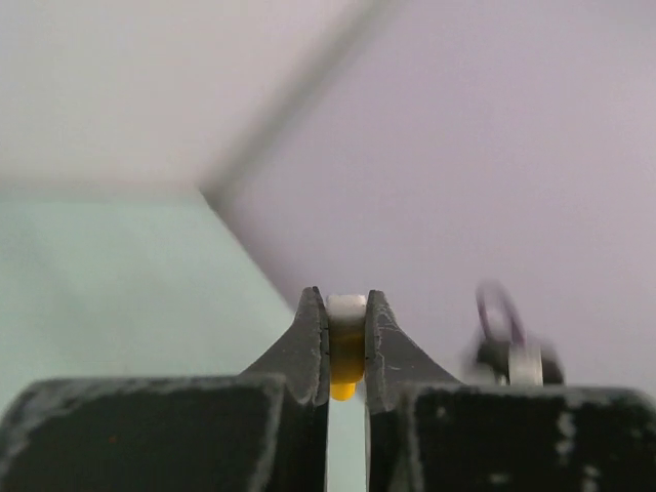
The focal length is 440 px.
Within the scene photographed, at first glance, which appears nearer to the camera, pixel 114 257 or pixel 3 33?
pixel 3 33

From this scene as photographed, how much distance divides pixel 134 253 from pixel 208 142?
0.22 metres

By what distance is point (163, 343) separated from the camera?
1.769 feet

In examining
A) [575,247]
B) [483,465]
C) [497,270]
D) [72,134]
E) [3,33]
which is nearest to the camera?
[483,465]

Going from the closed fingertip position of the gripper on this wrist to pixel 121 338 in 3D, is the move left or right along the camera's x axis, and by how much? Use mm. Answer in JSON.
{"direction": "left", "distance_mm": 237}

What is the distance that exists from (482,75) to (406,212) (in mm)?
246

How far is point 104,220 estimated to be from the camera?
61.7cm

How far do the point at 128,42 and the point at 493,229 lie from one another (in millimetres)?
551

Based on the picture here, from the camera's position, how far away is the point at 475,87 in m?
0.68

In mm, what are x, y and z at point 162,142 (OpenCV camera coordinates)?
(-237, -148, 648)

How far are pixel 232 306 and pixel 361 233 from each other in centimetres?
25.3

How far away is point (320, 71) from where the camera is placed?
2.498ft

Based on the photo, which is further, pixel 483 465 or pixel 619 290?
pixel 619 290

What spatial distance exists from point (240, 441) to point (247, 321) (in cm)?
66.3

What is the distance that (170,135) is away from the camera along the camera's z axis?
0.65 metres

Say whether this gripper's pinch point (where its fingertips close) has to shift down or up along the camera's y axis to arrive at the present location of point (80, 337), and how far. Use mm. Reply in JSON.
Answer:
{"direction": "down", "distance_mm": 77}

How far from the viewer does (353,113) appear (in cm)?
76.4

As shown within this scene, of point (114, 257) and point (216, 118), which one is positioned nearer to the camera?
point (114, 257)

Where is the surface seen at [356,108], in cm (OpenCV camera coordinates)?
(5.0, -23.9, 76.1)

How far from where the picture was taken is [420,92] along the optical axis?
2.342 feet

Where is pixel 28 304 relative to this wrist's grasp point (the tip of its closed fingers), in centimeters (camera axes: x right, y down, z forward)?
(-30.7, 4.1, 30.9)

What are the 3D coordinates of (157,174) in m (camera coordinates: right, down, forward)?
(-0.262, -0.110, 0.697)

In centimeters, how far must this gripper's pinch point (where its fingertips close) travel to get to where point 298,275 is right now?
68.5

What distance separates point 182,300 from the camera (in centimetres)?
61.3

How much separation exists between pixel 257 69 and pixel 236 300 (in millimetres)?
351

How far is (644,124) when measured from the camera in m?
0.59

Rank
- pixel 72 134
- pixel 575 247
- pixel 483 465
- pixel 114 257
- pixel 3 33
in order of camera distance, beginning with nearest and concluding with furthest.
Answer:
pixel 483 465, pixel 3 33, pixel 72 134, pixel 114 257, pixel 575 247
